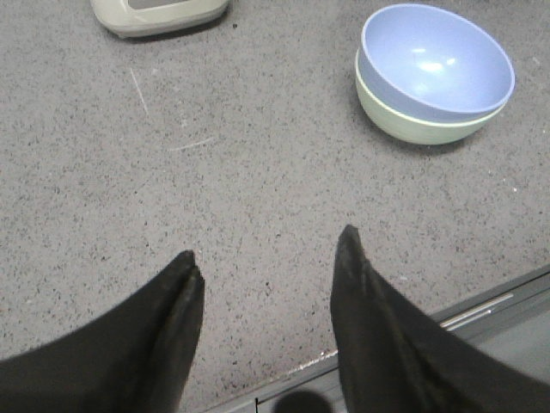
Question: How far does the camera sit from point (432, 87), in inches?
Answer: Approx. 16.8 in

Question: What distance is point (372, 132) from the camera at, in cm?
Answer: Approx. 40.3 cm

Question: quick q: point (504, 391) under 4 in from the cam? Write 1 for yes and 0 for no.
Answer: 1

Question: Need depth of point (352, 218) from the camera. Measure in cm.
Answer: Approx. 35.1 cm

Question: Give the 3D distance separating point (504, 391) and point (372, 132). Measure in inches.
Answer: Approx. 14.0 in

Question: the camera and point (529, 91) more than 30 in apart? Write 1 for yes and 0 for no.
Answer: 0

